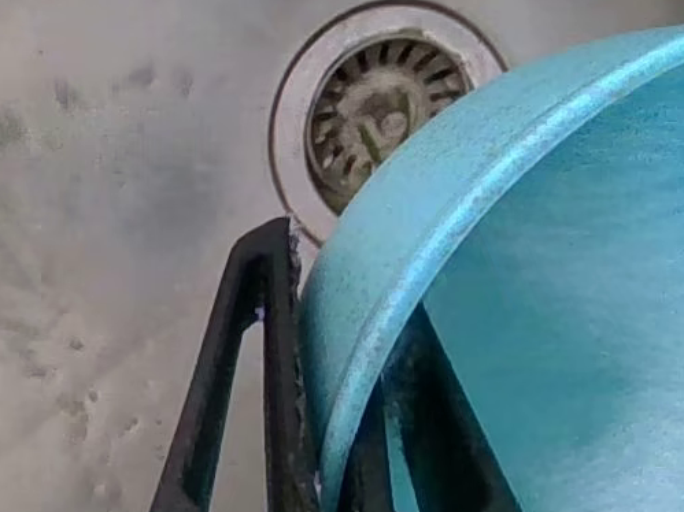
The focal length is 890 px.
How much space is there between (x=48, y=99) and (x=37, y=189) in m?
0.04

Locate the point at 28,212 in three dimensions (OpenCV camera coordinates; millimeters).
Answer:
(-123, -17, 339)

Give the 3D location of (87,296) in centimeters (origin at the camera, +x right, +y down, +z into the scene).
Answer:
(-10.4, 1.6, 35.4)

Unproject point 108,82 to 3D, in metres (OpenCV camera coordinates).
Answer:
(-0.089, -0.067, 0.336)

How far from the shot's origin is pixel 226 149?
0.36 m

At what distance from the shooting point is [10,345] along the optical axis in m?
0.35

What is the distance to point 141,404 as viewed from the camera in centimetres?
36.8

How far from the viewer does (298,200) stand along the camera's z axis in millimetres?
369

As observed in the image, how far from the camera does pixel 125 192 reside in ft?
1.14

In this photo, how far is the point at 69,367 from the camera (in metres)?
0.36

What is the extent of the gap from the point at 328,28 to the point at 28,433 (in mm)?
204

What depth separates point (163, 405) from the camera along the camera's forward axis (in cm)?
37.1

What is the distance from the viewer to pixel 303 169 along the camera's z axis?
366 mm

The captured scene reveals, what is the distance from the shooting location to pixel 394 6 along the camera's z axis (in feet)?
1.18
